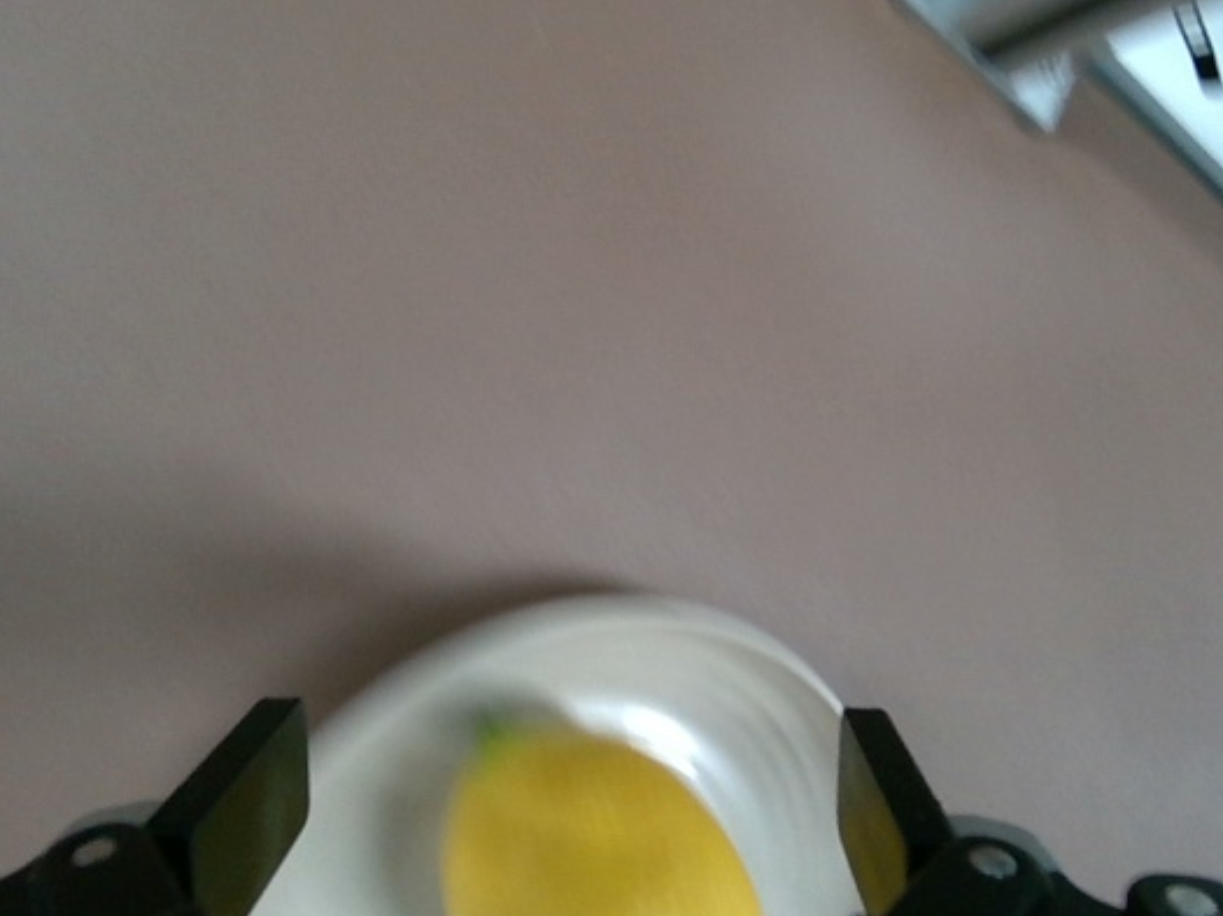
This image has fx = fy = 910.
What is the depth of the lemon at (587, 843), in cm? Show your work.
Actual size ~ 6.5 cm
Edge pixels: (446, 843), (730, 843)
Apparent size = 730 - 446 = 284 px
Distance = focal length * actual size / apparent size = 910 * 6.5 / 284 = 20.8 cm
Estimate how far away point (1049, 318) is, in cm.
33.3
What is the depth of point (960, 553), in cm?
31.2
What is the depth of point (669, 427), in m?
0.26
